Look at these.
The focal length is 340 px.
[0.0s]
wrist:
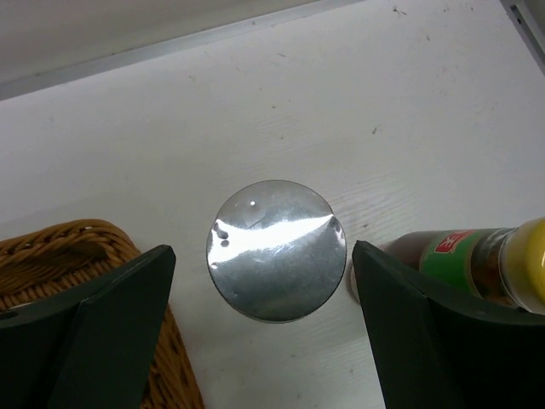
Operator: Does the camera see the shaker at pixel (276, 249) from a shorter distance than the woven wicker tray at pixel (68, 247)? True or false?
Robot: true
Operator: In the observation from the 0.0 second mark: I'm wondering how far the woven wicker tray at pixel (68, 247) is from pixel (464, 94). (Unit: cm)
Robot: about 36.9 cm
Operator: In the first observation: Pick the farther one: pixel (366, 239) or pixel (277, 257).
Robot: pixel (366, 239)
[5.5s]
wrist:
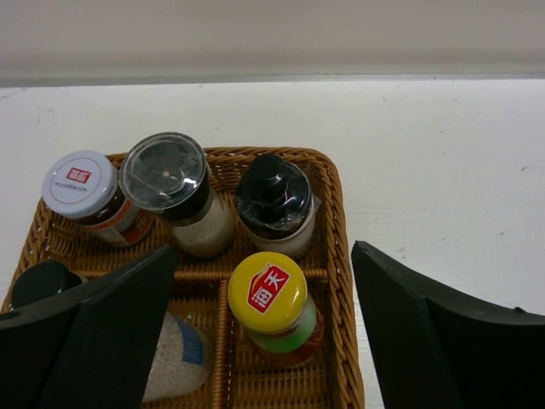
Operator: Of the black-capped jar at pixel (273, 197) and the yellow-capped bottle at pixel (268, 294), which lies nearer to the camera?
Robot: the yellow-capped bottle
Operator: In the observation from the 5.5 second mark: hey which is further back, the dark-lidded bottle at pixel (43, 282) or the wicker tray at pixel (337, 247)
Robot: the wicker tray
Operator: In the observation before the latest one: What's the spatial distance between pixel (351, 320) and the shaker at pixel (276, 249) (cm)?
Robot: about 16.9 cm
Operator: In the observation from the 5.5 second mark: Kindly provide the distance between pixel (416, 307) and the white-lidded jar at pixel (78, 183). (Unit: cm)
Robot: about 28.7 cm
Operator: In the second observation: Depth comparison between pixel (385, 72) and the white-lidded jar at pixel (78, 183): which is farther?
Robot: pixel (385, 72)
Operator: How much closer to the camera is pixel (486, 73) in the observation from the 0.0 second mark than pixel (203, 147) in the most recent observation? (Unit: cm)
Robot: 8.8 cm
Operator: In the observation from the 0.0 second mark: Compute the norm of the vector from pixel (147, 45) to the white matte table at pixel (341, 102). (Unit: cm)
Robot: about 20.5 cm
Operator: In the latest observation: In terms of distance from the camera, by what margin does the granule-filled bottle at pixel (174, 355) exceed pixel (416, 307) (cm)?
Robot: about 12.9 cm
